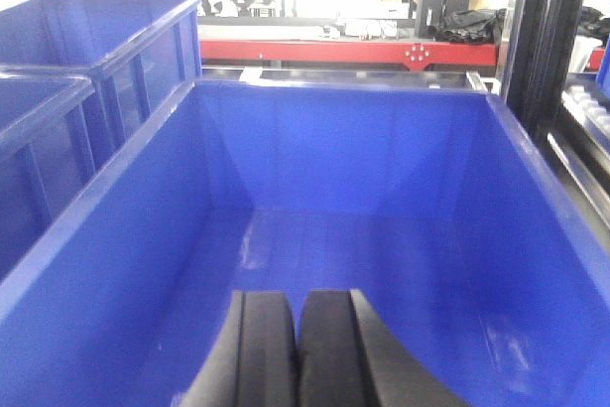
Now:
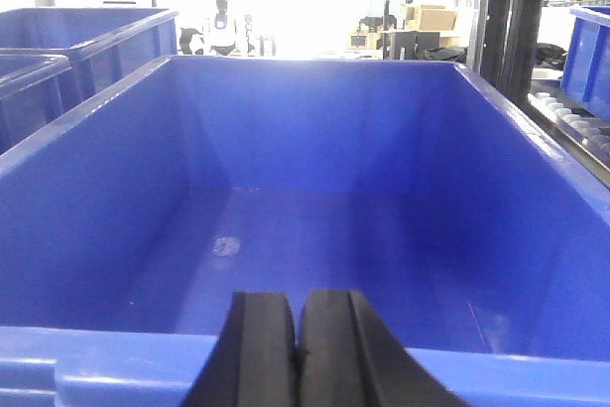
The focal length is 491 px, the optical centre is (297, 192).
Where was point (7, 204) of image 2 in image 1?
[43, 302]
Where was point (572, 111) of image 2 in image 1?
[607, 111]
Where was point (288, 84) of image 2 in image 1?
[312, 110]
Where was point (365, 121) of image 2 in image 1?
[390, 147]
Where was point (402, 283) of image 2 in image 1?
[423, 329]
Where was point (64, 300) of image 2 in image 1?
[99, 367]
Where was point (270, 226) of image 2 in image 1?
[293, 256]
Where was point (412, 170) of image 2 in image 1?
[436, 194]
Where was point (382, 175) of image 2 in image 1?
[406, 198]
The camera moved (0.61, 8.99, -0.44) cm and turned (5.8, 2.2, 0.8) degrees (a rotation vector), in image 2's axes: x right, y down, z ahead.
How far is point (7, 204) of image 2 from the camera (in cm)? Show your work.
In image 1: (43, 302)
Lens distortion: small
With the camera's turn undone = (43, 302) rotated by (-5.8, -2.2, -0.8) degrees = (13, 362)
Disparity in y = 362 - 204 = 158 px
Pixels from centre = 362 - 192 = 170 px
Depth = (focal length * move down - pixels from centre * move ahead) / disparity = (491 * 8.99 - 170 * (-0.44)) / 158 = (4414.09 - (-74.8)) / 158 = 4488.89 / 158 = 28.4 cm
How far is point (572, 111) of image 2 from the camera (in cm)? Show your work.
In image 1: (607, 111)
Lens distortion: small
With the camera's turn undone = (607, 111) rotated by (-5.8, -2.2, -0.8) degrees = (577, 159)
Disparity in y = 159 - 111 = 48 px
Pixels from centre = 159 - 192 = -33 px
Depth = (focal length * move down - pixels from centre * move ahead) / disparity = (491 * 8.99 - (-33) * (-0.44)) / 48 = (4414.09 - 14.52) / 48 = 4399.57 / 48 = 91.7 cm
